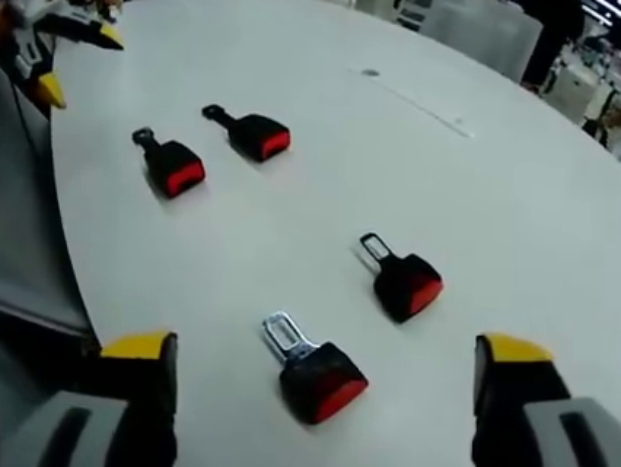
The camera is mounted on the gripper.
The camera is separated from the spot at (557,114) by 685 mm.
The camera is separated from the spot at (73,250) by 246 mm.
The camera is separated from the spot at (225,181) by 329 mm.
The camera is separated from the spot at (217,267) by 264 mm.
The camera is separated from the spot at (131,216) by 283 mm.
